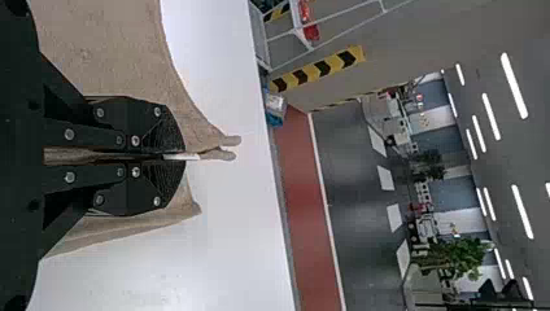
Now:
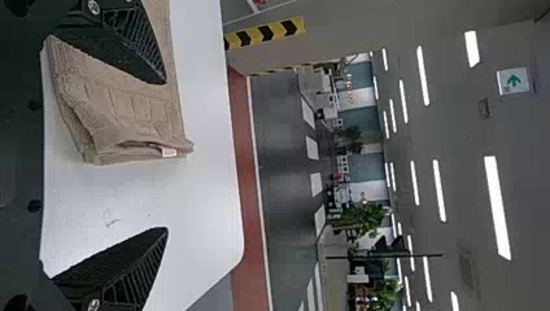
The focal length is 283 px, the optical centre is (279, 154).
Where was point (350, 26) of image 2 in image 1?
[416, 46]
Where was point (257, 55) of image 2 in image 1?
[316, 90]
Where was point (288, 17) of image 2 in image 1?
[345, 48]
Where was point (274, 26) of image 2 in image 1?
[331, 60]
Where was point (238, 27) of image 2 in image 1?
[293, 67]
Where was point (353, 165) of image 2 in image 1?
[436, 192]
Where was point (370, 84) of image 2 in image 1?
[445, 103]
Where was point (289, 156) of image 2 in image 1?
[360, 188]
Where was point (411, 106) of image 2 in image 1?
[503, 121]
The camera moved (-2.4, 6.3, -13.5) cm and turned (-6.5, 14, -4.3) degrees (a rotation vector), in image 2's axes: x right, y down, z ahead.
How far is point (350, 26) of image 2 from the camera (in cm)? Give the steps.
Same point in image 1: (416, 46)
Lens distortion: small
Without the rotation = (416, 46) rotated by (6.5, -14, 4.3) degrees = (351, 27)
Shift in x = 351 − 350 = 1 px, too small to triangulate
Estimated depth ≈ 221.4 cm
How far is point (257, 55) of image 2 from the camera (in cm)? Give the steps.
Same point in image 1: (316, 90)
Lens distortion: small
Without the rotation = (316, 90) rotated by (6.5, -14, 4.3) degrees = (253, 56)
Shift in x = 253 − 257 = -4 px, too small to triangulate
Estimated depth ≈ 254.5 cm
